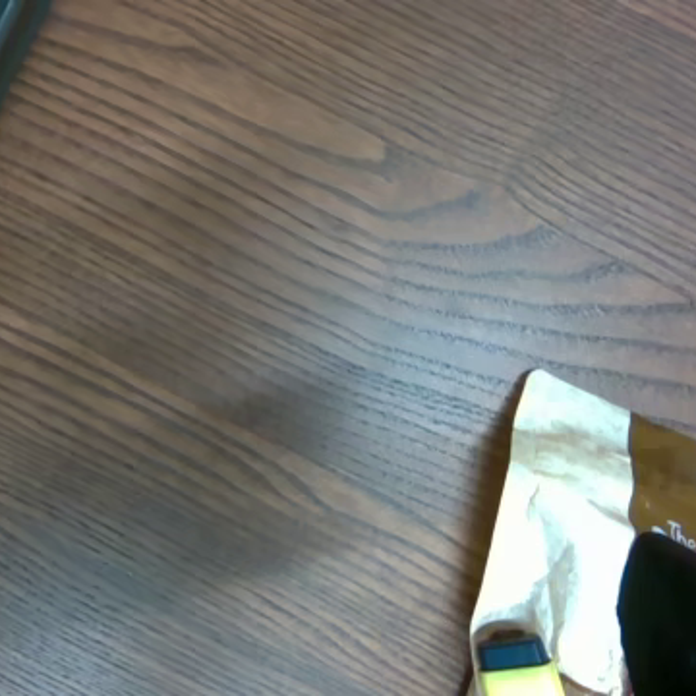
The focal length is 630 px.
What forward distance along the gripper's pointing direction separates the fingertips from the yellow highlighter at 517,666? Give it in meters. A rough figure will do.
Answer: Around 0.07 m forward.
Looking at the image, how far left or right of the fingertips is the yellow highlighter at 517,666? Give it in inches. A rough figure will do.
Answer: That's 3 in right.
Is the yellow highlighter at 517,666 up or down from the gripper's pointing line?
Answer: It's down in the gripper's frame.
